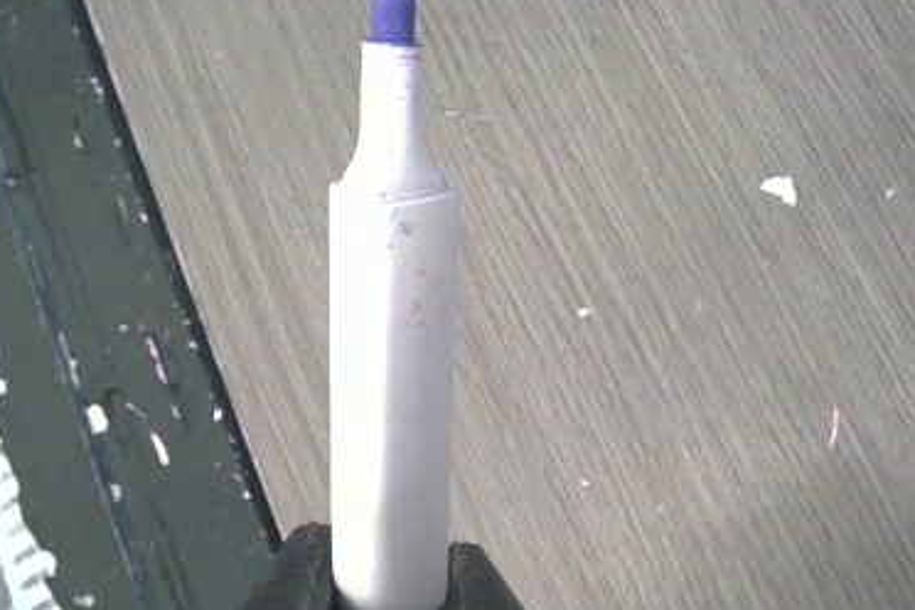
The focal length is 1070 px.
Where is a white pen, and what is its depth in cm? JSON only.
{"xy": [392, 399], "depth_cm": 9.9}
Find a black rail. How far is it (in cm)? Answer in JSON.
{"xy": [23, 202], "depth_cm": 42.4}
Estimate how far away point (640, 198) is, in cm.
30.3
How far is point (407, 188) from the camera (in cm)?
9.3
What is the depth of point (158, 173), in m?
0.392
